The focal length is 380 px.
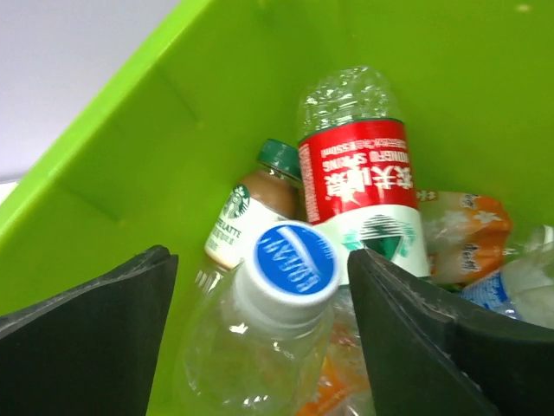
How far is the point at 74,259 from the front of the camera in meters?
0.188

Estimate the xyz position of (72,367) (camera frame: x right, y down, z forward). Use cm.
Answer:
(-4.0, 3.1, 7.2)

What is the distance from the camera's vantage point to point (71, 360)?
0.072m

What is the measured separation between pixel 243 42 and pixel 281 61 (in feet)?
0.119

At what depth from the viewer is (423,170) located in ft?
0.948

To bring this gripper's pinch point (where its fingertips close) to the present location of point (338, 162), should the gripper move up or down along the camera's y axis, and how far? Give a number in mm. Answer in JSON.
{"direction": "up", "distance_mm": 44}

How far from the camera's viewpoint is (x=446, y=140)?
254 millimetres

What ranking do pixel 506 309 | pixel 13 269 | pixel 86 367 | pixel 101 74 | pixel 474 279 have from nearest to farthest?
pixel 86 367 → pixel 13 269 → pixel 506 309 → pixel 474 279 → pixel 101 74

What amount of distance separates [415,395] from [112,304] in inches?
2.96

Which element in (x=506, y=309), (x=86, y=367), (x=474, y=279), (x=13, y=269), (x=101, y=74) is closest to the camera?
(x=86, y=367)

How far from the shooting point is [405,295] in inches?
3.71

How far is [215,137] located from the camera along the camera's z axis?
0.232 m

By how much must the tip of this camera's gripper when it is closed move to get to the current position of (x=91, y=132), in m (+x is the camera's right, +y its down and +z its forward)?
(-0.080, -0.053, 0.024)

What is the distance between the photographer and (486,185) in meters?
0.264

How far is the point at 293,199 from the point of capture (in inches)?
10.14

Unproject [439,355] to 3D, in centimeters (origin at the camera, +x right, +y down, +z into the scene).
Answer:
(3.2, 2.9, 7.5)

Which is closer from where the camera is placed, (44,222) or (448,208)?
(44,222)

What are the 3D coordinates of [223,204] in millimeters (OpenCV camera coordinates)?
(-37, -2, 260)

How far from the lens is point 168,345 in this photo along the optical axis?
0.248 m

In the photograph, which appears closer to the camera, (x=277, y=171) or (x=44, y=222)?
(x=44, y=222)

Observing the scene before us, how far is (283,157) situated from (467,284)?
15.0 cm

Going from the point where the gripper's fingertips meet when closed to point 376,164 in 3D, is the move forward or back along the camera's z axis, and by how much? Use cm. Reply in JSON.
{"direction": "forward", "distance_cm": 6.0}

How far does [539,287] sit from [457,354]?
0.174 metres

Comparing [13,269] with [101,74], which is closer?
[13,269]

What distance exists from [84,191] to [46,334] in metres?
0.125

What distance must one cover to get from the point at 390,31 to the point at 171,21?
0.392 feet

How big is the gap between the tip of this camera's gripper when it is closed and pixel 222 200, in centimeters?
11.6
